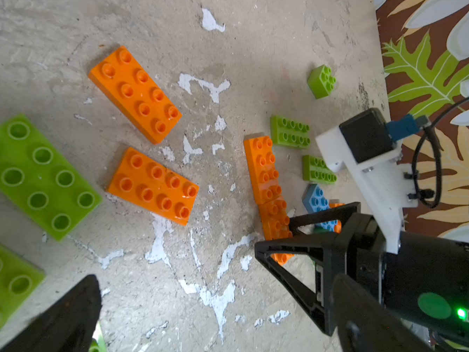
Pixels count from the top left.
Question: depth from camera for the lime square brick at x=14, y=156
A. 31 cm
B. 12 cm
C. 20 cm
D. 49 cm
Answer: B

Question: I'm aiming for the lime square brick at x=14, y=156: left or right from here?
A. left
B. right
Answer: A

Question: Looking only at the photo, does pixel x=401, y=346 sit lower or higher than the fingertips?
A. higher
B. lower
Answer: B

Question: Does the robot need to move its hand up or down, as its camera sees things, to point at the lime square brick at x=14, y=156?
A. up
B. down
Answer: A

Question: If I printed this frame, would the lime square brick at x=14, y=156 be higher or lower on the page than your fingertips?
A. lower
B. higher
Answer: B

